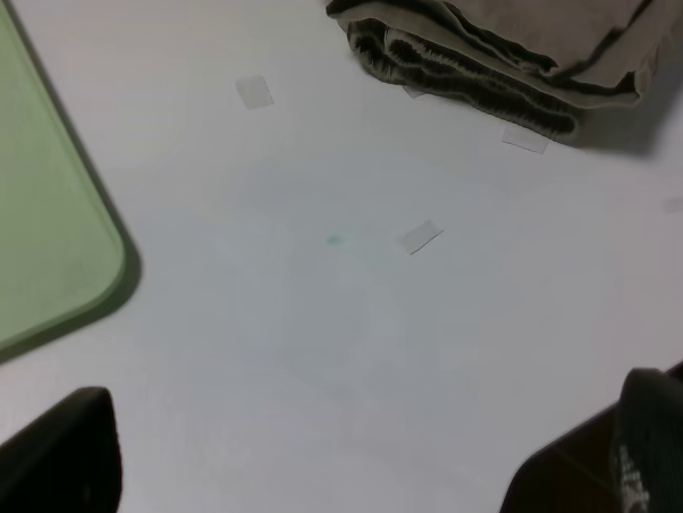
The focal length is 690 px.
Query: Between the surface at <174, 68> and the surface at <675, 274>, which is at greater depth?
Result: surface at <174, 68>
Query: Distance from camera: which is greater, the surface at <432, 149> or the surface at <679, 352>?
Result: surface at <432, 149>
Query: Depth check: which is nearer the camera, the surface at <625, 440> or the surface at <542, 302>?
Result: surface at <625, 440>
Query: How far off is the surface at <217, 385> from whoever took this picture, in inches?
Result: 14.6
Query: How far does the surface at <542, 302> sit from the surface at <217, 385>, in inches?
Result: 7.5
